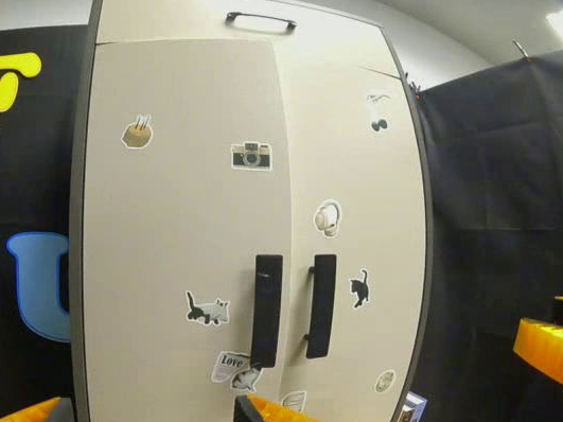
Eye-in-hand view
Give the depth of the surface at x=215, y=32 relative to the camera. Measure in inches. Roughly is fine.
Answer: 18 in
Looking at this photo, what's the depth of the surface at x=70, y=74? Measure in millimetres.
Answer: 765 mm
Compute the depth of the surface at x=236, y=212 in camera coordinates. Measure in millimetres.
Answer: 421 mm
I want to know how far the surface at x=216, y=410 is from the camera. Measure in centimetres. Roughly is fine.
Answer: 39 cm
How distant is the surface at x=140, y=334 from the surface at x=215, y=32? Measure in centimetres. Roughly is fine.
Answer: 51 cm
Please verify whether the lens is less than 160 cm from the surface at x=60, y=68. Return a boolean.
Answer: true
